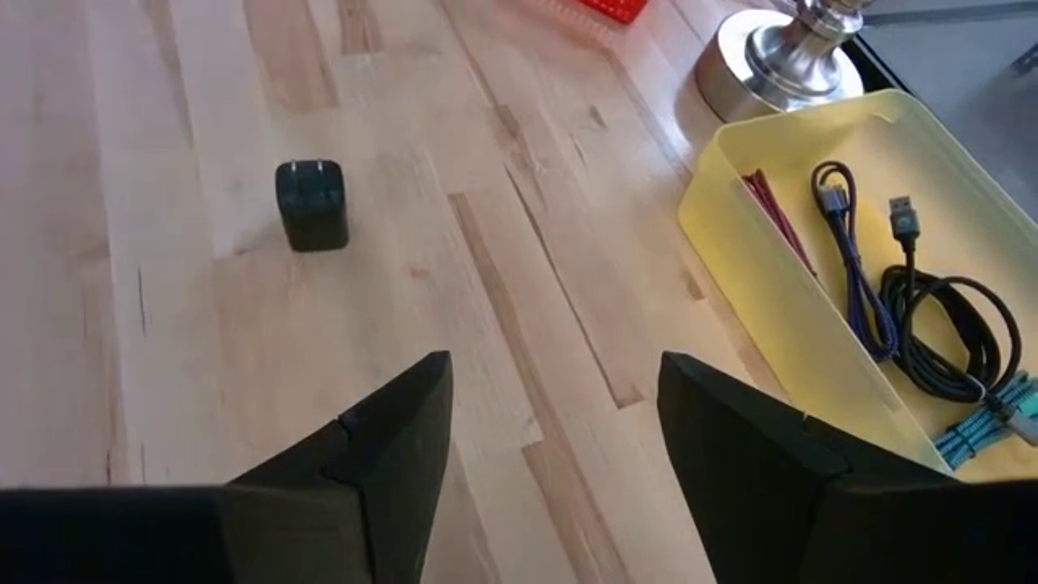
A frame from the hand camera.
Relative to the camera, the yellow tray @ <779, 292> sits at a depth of 0.29 meters.
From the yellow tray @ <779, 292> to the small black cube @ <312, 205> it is 0.25 meters.
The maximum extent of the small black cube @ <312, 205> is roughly 0.05 meters.
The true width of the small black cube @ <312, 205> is 0.03 meters.
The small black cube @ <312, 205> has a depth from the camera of 0.26 meters.
